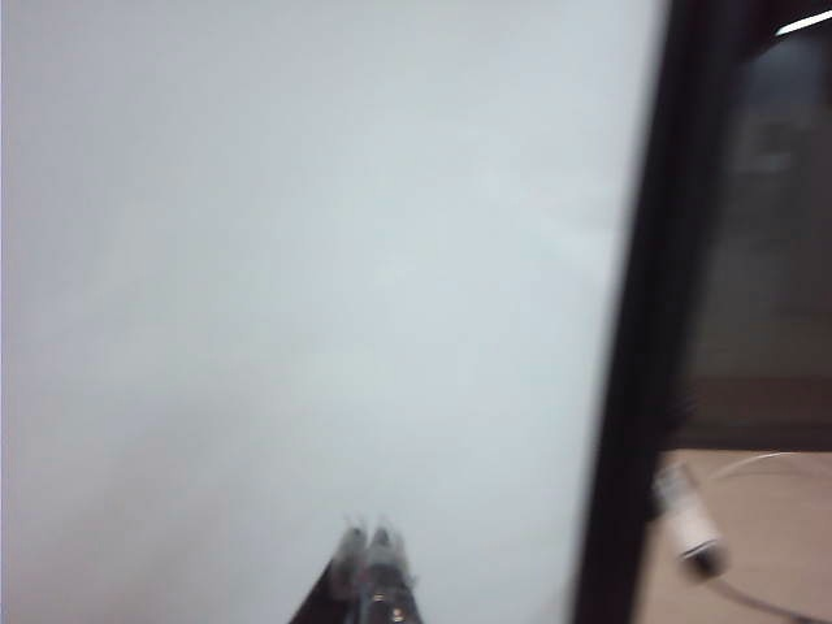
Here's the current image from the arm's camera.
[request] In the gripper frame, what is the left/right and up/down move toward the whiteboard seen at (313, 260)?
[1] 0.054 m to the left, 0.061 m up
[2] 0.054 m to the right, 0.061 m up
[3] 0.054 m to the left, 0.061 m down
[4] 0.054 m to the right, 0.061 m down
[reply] [3] 0.054 m to the left, 0.061 m down
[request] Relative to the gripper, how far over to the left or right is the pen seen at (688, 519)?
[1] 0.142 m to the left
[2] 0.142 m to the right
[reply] [2] 0.142 m to the right
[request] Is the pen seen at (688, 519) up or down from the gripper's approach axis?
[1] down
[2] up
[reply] [1] down
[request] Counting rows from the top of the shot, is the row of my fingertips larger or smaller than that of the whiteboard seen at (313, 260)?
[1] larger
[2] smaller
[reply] [1] larger
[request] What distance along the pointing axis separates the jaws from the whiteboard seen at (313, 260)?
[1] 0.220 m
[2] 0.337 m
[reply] [1] 0.220 m
